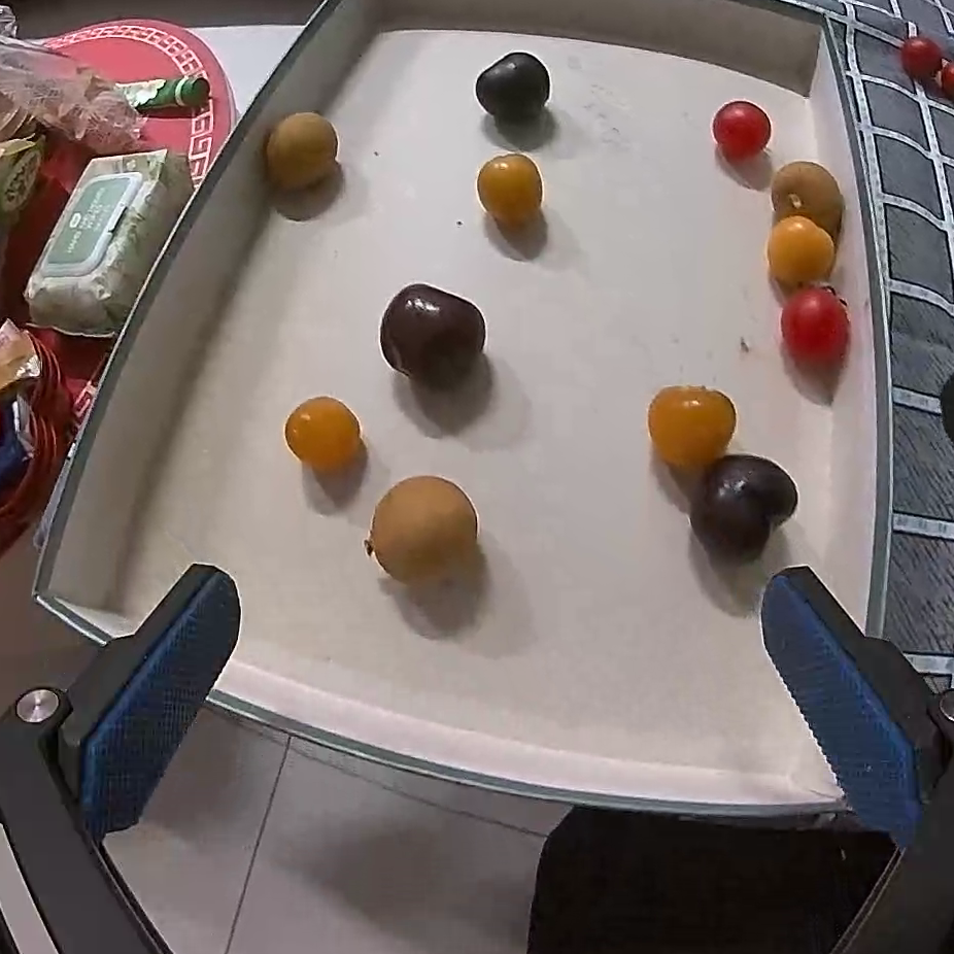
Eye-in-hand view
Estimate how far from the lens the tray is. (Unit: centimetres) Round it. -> Its depth is about 23 cm.
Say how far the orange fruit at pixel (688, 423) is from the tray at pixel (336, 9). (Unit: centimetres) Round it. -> 22 cm or so.
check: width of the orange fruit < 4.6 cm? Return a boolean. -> True
